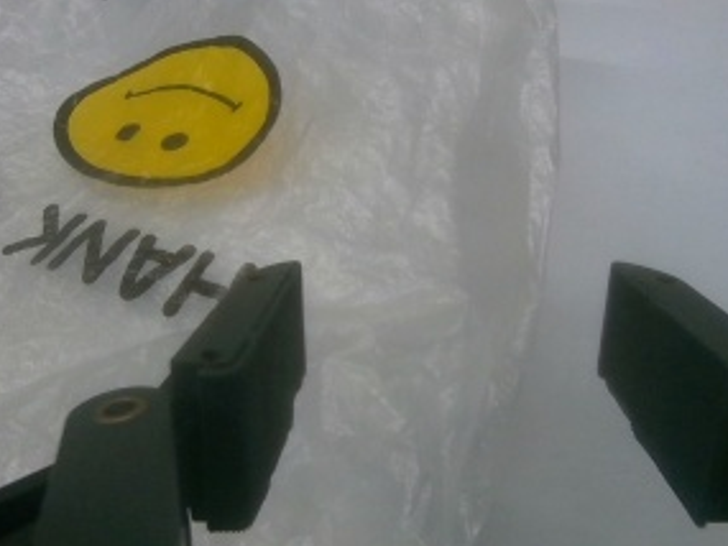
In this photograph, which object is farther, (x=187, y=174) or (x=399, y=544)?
(x=187, y=174)

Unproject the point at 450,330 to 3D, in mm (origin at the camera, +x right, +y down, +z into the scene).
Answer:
(29, 19, 182)

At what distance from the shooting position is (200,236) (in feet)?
0.733

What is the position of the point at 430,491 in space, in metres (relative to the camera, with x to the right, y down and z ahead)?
(0.018, 0.060, 0.151)

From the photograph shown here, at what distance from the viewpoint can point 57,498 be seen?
0.057 meters

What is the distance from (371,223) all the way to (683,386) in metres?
0.151

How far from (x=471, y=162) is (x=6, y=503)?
0.612 ft

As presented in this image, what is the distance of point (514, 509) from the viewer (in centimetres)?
14.6

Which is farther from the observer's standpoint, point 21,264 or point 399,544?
point 21,264

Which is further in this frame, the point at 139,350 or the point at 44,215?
the point at 44,215

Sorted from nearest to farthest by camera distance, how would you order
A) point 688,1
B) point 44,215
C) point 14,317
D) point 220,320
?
point 220,320, point 14,317, point 44,215, point 688,1

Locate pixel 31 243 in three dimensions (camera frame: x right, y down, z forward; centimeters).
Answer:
(-13.2, -1.2, 23.1)

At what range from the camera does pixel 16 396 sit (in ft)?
0.611

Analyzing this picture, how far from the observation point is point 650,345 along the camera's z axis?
0.276 ft

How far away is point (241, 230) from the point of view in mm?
222

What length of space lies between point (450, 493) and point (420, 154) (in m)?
0.133

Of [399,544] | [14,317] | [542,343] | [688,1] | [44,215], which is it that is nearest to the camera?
[399,544]

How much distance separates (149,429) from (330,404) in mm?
109

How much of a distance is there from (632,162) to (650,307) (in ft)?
0.551

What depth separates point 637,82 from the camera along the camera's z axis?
263 millimetres

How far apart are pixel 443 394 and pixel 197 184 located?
0.141 m

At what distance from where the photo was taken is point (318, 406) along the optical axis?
0.171 meters

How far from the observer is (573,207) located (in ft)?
0.696
